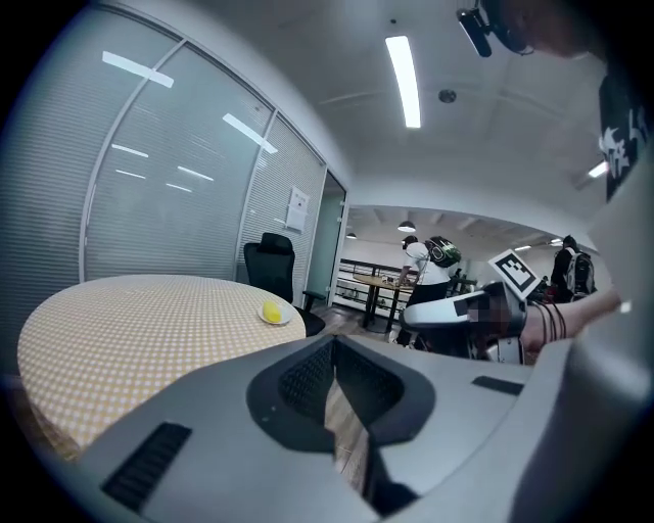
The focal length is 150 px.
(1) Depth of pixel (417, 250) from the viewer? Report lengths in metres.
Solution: roughly 1.579 metres
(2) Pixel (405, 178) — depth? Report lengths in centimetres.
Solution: roughly 250.8 centimetres
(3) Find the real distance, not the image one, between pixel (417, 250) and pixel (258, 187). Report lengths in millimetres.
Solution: roughly 1747 millimetres
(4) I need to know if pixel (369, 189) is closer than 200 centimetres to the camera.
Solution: no
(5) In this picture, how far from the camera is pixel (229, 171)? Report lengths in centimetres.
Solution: roughly 97.6 centimetres
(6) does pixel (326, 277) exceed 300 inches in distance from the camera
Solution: no
